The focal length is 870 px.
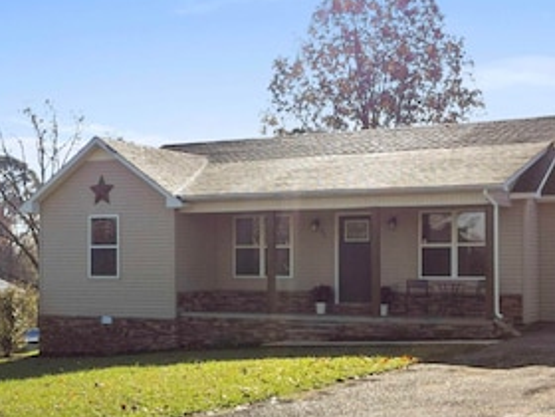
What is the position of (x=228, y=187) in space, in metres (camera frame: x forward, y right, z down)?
(18.92, -1.05, -0.44)

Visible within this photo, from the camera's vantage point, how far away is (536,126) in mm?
20095

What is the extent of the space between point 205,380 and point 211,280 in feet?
29.2

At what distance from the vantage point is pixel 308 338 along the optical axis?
56.3 feet

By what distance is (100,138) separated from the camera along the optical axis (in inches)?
772

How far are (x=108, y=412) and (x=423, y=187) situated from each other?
29.0 ft

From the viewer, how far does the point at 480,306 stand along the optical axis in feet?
55.9

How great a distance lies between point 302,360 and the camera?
1351 cm

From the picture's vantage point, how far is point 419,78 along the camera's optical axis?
1534 inches

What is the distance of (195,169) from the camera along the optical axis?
2118cm

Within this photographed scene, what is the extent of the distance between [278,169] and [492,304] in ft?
20.5

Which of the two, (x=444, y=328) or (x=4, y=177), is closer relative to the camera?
(x=444, y=328)

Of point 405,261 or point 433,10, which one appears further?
point 433,10

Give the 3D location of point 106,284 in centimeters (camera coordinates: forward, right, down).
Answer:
(1978, -389, 173)

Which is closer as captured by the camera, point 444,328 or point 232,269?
point 444,328

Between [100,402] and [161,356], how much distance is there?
280 inches

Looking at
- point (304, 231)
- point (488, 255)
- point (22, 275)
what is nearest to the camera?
point (488, 255)

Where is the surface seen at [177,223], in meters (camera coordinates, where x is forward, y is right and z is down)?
(19.17, -2.19, 0.33)

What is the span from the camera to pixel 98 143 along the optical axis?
64.6ft

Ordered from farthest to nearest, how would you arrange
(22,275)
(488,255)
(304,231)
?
1. (22,275)
2. (304,231)
3. (488,255)

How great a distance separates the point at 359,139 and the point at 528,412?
14073 millimetres

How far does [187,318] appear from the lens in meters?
18.8

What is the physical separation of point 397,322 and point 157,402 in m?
7.74
